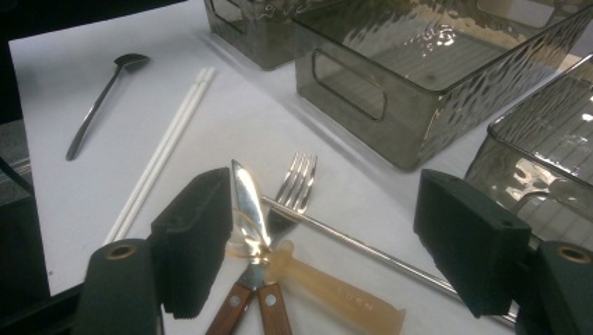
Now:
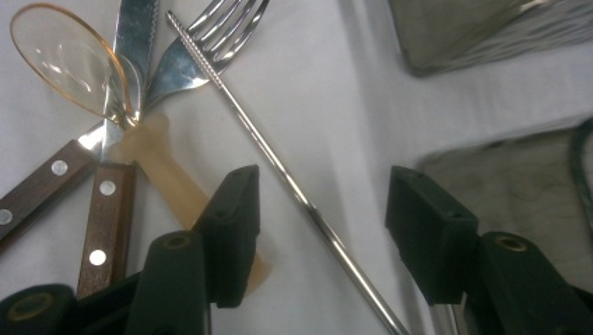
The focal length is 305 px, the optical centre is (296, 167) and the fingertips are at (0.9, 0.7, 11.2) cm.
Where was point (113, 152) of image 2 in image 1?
[265, 276]
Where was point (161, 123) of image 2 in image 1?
[289, 244]
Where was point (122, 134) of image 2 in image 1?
[265, 264]
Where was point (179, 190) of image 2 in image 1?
[316, 284]
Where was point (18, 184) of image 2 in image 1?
[211, 325]
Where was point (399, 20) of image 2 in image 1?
[381, 152]
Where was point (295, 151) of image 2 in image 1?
[367, 236]
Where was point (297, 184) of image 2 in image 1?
[378, 252]
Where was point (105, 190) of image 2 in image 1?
[270, 302]
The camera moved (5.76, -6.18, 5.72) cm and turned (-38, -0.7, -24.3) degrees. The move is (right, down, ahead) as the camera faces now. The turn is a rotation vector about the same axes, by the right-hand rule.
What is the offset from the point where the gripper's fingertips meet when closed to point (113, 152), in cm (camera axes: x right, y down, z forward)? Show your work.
Same point in image 1: (265, 276)
Lens distortion: small
Corrected for the turn = (265, 276) rotated by (38, 0.7, 24.3) degrees = (270, 50)
Parallax in x = 270 - 113 = 157 px
Pixels from centre = 270 - 296 = -26 px
Depth = (focal length × move right - pixels from centre × move ahead) / parallax = (305 × 5.76 - (-26) × 5.72) / 157 = (1756.8 - (-148.72)) / 157 = 1905.52 / 157 = 12.1 cm
Right of the camera = (x - centre x) × depth / focal length = (113 - 296) × 12.1 / 305 = -7.3 cm
Down from the camera = (y - centre y) × depth / focal length = (152 - 167) × 12.1 / 305 = -0.6 cm
From the fingertips = (right, down, depth) - fingertips = (-7.3, -0.6, 12.1) - (0.9, 0.7, 11.2) = (-8.2, -1.3, 0.9) cm
Between the fingers? no
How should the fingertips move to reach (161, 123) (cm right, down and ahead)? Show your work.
Same point in image 1: (289, 244)
Lens distortion: small
Corrected for the turn = (289, 244) rotated by (38, 0.7, 24.3) degrees = (305, 29)
Parallax in x = 305 - 161 = 144 px
Pixels from centre = 305 - 296 = 9 px
Depth = (focal length × move right - pixels from centre × move ahead) / parallax = (305 × 5.76 - 9 × 5.72) / 144 = (1756.8 - 51.48) / 144 = 1705.32 / 144 = 11.8 cm
Right of the camera = (x - centre x) × depth / focal length = (161 - 296) × 11.8 / 305 = -5.2 cm
Down from the camera = (y - centre y) × depth / focal length = (123 - 167) × 11.8 / 305 = -1.7 cm
From the fingertips = (right, down, depth) - fingertips = (-5.2, -1.7, 11.8) - (0.9, 0.7, 11.2) = (-6.1, -2.4, 0.6) cm
Between the fingers? no
